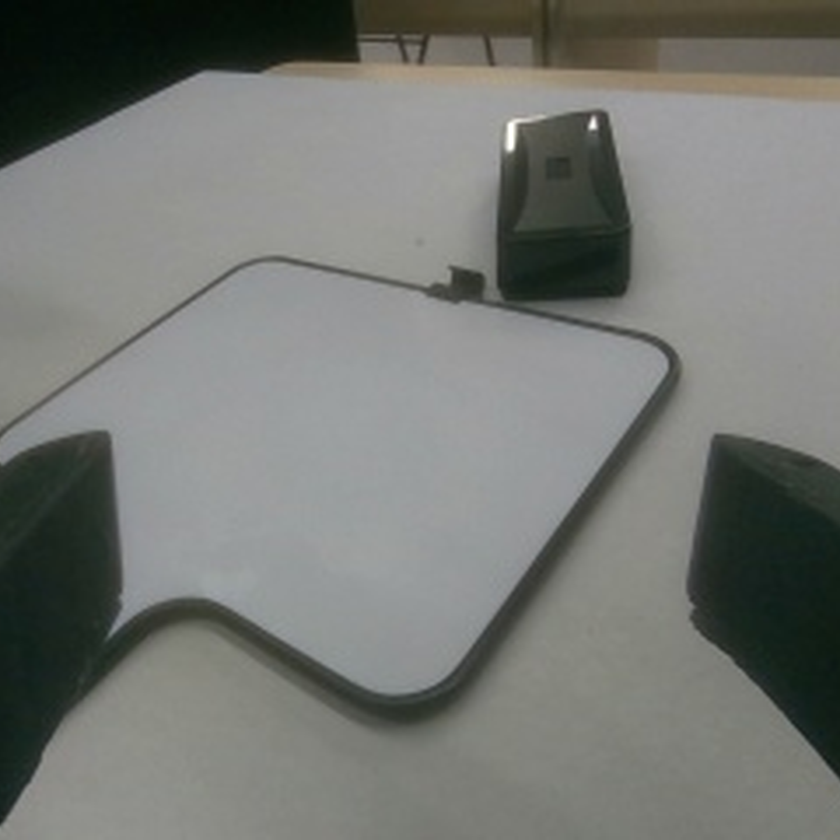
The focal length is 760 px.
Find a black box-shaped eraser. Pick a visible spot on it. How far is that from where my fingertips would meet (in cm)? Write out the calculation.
Where the fingertips would meet: at (395, 464), depth ≈ 11.2 cm
Black box-shaped eraser: at (561, 201), depth ≈ 30.3 cm
Ahead = object depth - fingertip depth = 30.3 - 11.2 = 19.1 cm
Right of the fingertips ≈ 8.2 cm
Down from the fingertips ≈ -9.4 cm
Total distance = √(ahead² + right² + down²) = √(19.1² + 8.2² + (-9.4)²) = 22.8 cm
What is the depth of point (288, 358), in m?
0.29
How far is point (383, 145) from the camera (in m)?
0.46
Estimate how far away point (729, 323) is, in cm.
27.0
